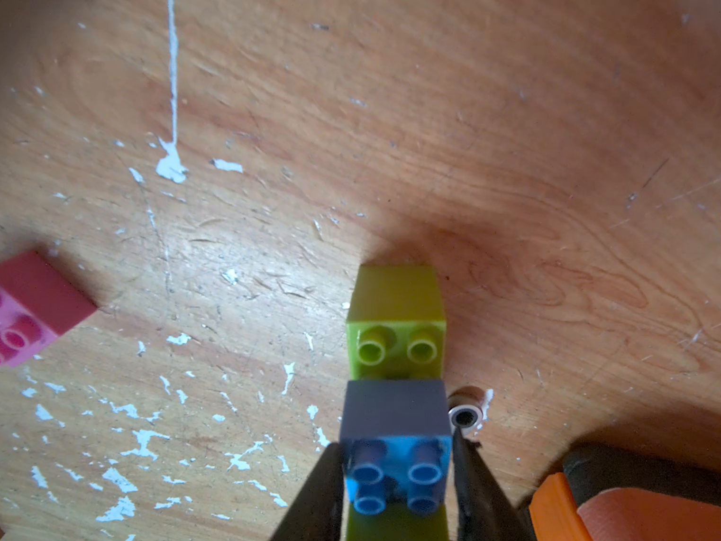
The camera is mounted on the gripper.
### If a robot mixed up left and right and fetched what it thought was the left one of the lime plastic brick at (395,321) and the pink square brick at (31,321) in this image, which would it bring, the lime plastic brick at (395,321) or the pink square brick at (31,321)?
The lime plastic brick

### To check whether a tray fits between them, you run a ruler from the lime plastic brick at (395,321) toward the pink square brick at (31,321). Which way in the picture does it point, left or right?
Left

